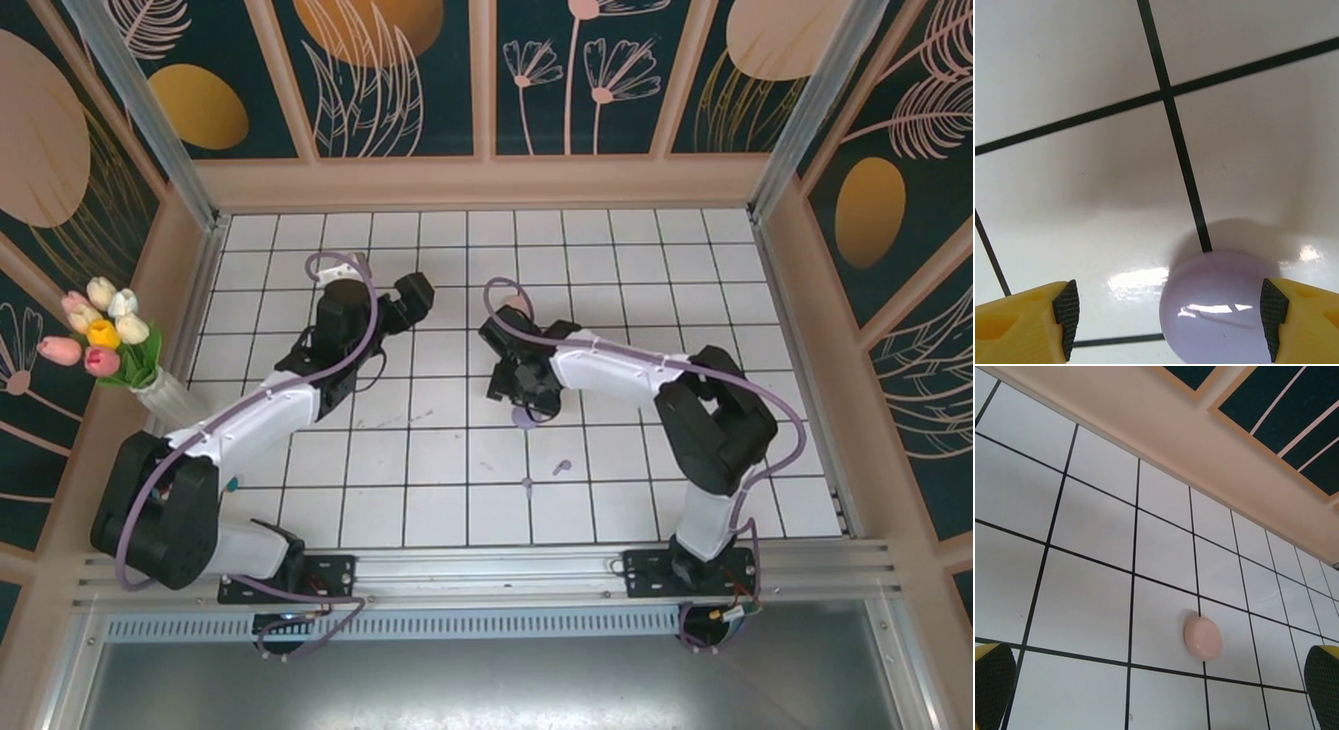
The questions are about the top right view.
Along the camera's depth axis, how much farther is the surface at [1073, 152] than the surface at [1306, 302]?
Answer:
The gap is 49 mm.
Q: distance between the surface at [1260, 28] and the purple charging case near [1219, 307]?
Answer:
I'd say 98 mm.
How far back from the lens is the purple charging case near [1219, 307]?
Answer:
110 mm.
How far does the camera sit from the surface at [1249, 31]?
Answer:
Looks like 97 mm.
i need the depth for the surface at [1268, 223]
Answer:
The camera is 111 mm from the surface at [1268, 223].
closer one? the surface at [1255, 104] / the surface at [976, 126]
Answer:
I'd say the surface at [1255, 104].
